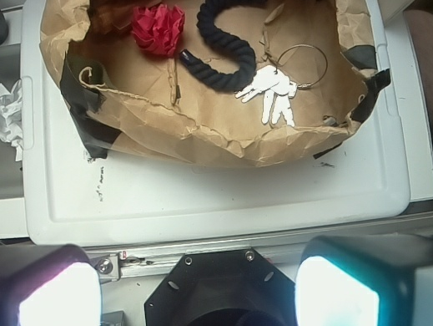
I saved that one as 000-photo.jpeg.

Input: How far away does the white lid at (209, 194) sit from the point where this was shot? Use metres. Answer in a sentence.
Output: I'd estimate 0.287 metres.
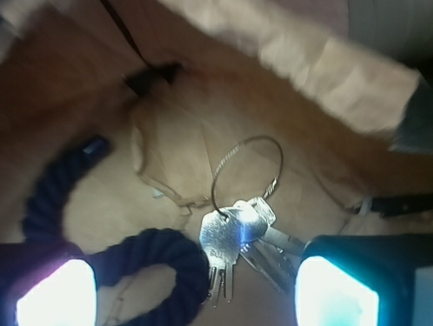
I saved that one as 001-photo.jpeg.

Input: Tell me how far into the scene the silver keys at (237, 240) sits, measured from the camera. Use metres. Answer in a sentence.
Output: The silver keys at (237, 240) sit about 0.160 metres away.
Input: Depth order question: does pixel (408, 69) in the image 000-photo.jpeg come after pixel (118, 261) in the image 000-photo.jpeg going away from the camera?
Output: Yes.
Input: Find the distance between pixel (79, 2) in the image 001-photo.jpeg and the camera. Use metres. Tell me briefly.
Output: Maybe 0.070 metres.
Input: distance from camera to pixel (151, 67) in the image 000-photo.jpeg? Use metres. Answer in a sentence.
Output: That's 0.293 metres.
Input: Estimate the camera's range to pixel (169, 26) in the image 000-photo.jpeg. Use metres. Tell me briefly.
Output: Approximately 0.264 metres.
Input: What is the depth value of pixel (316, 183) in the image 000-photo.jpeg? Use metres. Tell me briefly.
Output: Somewhere near 0.297 metres.
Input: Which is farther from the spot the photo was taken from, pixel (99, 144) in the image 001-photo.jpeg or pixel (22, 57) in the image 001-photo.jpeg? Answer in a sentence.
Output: It would be pixel (99, 144) in the image 001-photo.jpeg.
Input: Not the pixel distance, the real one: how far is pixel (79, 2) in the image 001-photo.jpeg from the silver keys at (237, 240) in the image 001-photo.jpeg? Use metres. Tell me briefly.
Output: About 0.135 metres, straight-line.
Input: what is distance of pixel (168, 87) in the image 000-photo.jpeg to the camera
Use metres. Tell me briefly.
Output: About 0.293 metres from the camera.
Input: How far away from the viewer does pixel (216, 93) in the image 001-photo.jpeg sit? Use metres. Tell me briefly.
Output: 0.174 metres, roughly.
